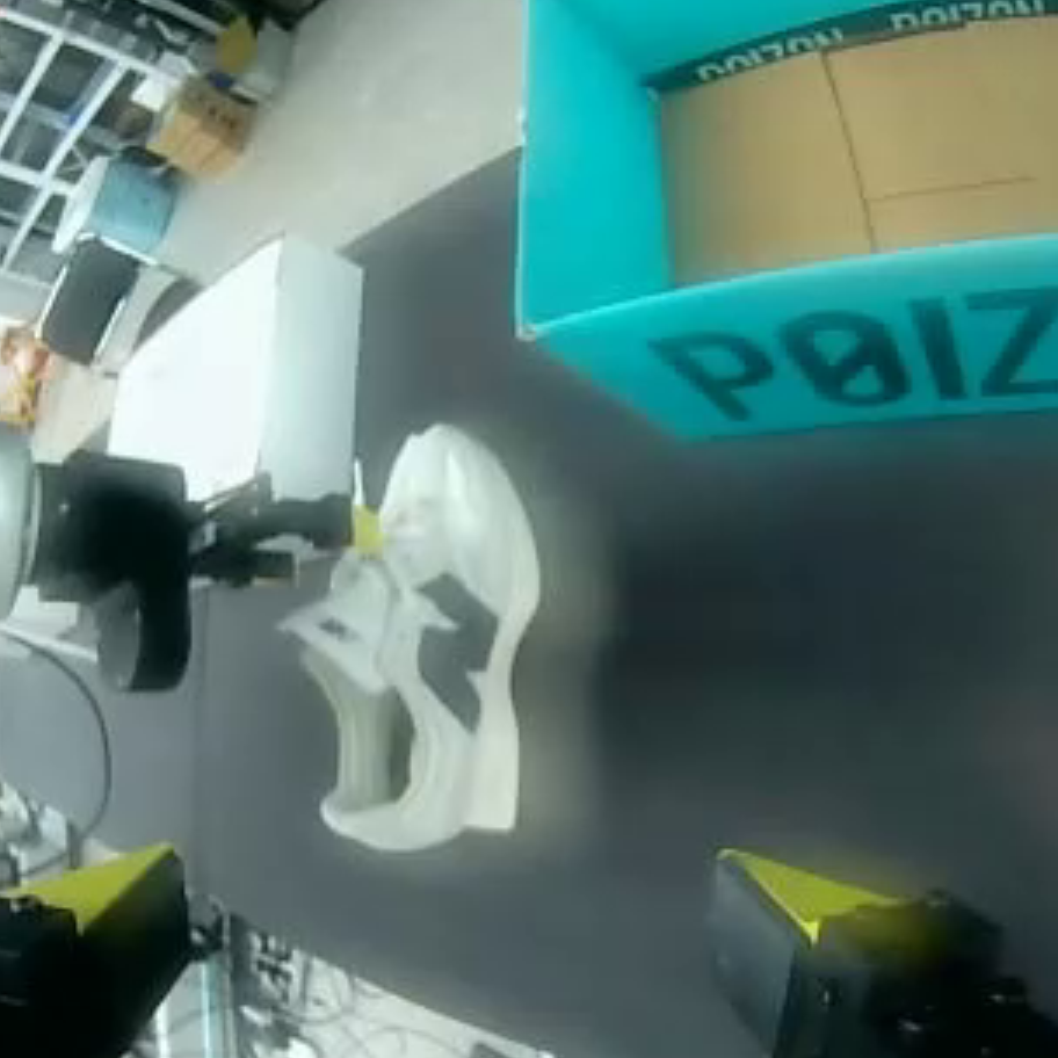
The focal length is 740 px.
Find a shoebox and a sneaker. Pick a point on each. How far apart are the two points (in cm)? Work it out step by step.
Shoebox: at (917, 133), depth ≈ 31.6 cm
Sneaker: at (454, 642), depth ≈ 53.5 cm
Offset in the image plane ≈ 42.1 cm
Depth offset = 53.5 − 31.6 = 21.9 cm
Total distance = √(offset in the image plane² + depth offset²) = √(42.1² + 21.9²) = 47.5 cm
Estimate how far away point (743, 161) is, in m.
0.400
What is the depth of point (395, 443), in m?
0.607
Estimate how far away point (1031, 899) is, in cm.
25.4
